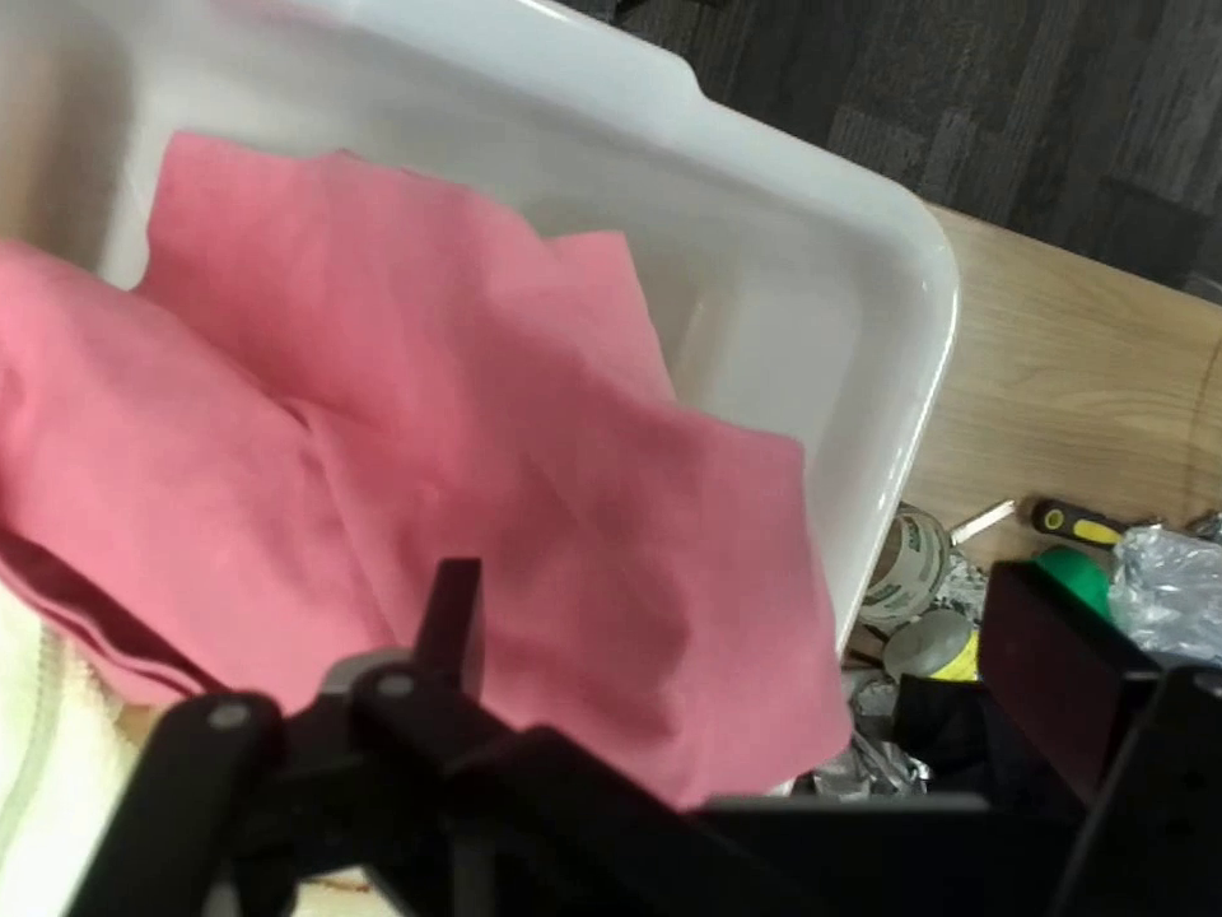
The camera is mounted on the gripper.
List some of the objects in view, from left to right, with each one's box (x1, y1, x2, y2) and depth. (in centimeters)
tape roll: [858, 504, 951, 628], 69.2 cm
black yellow screwdriver: [1030, 499, 1133, 550], 72.4 cm

